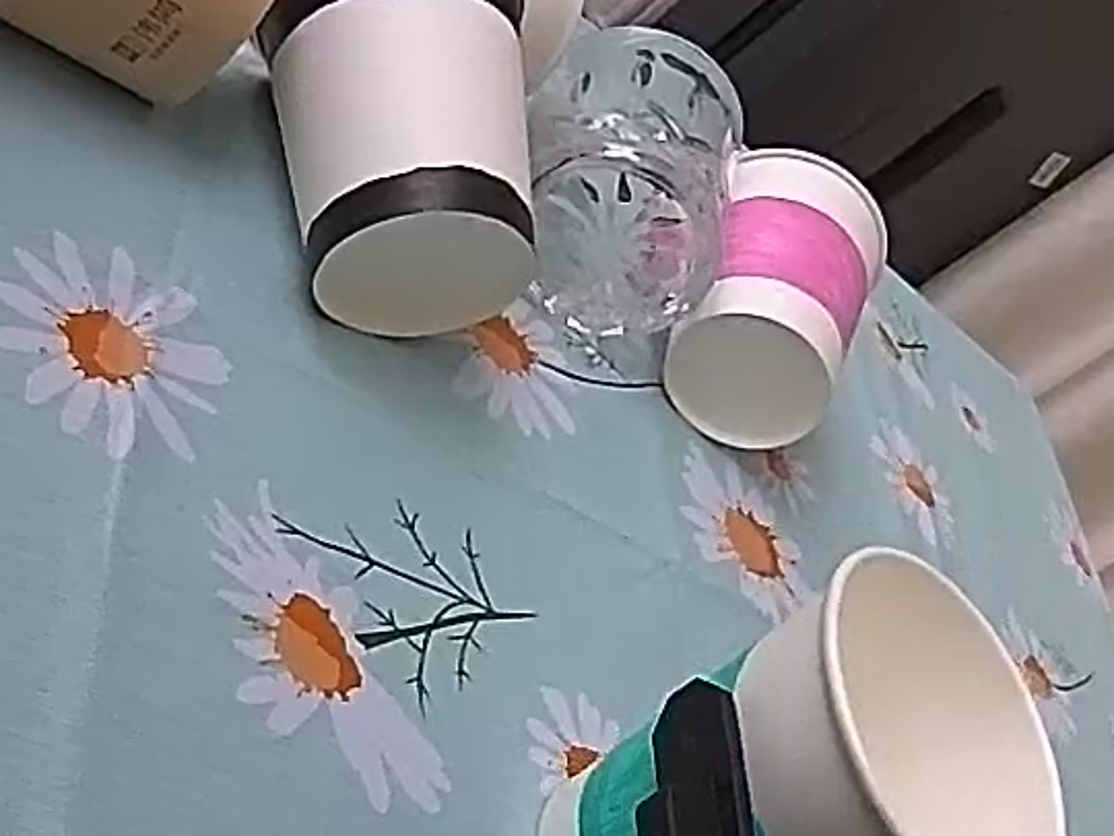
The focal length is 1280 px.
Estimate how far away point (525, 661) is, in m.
0.297
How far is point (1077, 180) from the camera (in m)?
1.317
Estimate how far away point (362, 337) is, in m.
0.314
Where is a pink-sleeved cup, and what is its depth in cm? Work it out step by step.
Pixel: (756, 354)
Edges: (716, 280), (855, 329)
Size in pixels = √((855 − 716)² + (329 − 280)²) = 147 px
Actual size ≈ 4.7 cm
Distance = focal length × actual size / size in pixels = 1280 × 4.7 / 147 = 40.9 cm
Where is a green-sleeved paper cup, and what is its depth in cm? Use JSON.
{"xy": [846, 746], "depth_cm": 20.4}
